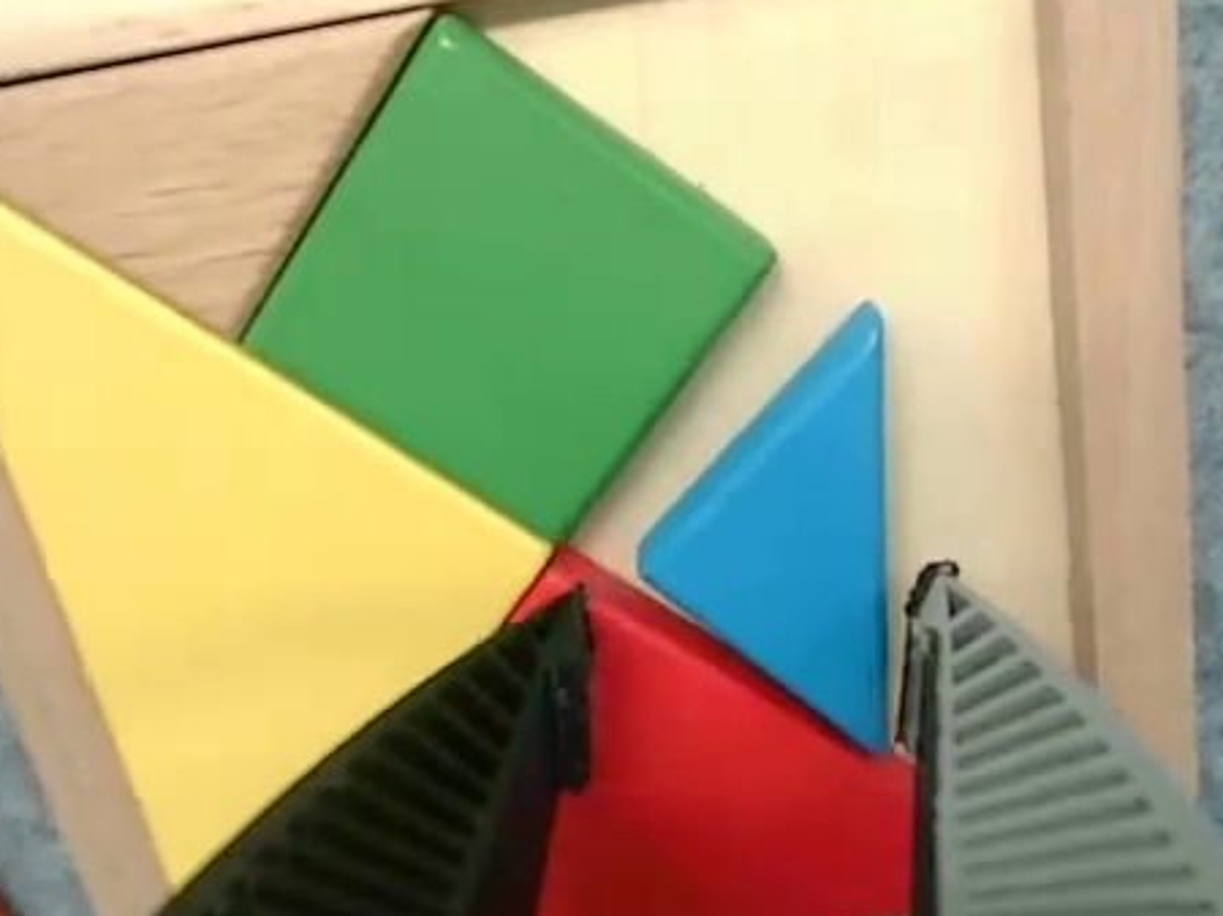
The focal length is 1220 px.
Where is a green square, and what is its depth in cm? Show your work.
Location: (506, 284)
Edge pixels: (339, 173), (667, 402)
Apparent size = √((667 − 339)² + (402 − 173)²) = 400 px
Physical size ≈ 3.5 cm
Depth = focal length × physical size ÷ apparent size = 1220 × 3.5 ÷ 400 = 10.7 cm
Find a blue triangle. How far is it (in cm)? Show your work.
Location: (792, 534)
Edge pixels: (647, 530), (887, 528)
Apparent size = √((887 − 647)² + (530 − 528)²) = 240 px
Physical size ≈ 2.4 cm
Depth = focal length × physical size ÷ apparent size = 1220 × 2.4 ÷ 240 = 12.2 cm
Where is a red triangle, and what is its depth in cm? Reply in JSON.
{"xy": [710, 819], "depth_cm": 13.1}
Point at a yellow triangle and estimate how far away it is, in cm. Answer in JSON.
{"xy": [197, 534], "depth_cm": 11.8}
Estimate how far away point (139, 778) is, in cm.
12.9
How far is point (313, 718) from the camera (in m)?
0.126
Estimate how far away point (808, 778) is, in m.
0.130
